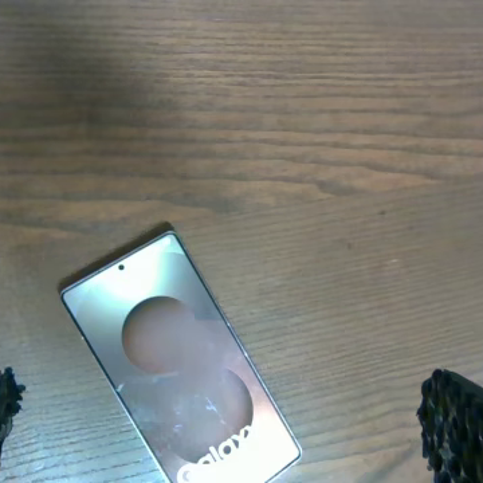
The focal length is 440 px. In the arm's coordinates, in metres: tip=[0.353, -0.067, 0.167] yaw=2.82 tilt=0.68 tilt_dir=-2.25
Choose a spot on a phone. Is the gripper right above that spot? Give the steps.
Phone: pixel (154, 328)
Where the gripper would land: (138, 347)
Offset right in the picture ≈ 0.009 m
Offset up in the picture ≈ 0.011 m
Picture right, in the arm's axes = (cos(yaw), sin(yaw)) = (cos(2.82), sin(2.82)) = (-0.949, 0.316)
Picture up, in the arm's axes = (-sin(yaw), cos(yaw)) = (-0.316, -0.949)
Move = offset right × picture right + offset up × picture up = 0.009 × (-0.949, 0.316) + 0.011 × (-0.316, -0.949) = (-0.012, -0.008) m
Target = tip + move = (0.353, -0.067) + (-0.012, -0.008) = (0.341, -0.075) m
Length of the move = √((-0.012)² + (-0.008)²) = 0.014 m
Lined up (within 0.02 m)? 0.014 < 0.02, so yes
